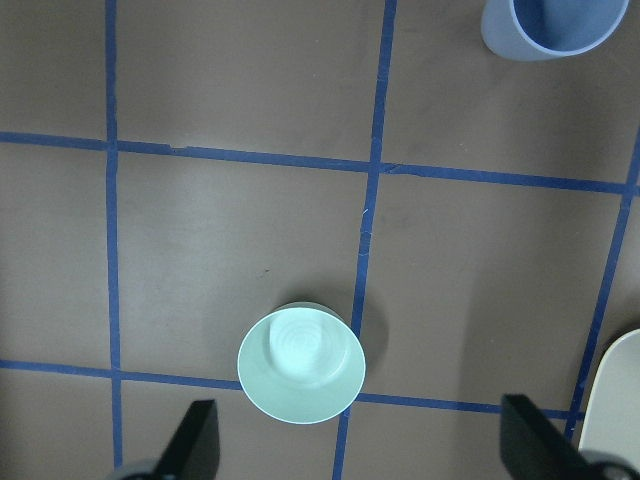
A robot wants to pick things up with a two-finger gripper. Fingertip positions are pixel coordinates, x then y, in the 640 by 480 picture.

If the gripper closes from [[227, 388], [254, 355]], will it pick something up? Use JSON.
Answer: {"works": false, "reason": "off_balance"}

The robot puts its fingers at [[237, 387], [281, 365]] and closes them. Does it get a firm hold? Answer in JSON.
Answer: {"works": true}

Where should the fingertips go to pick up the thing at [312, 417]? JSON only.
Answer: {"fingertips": [[258, 413], [284, 361]]}

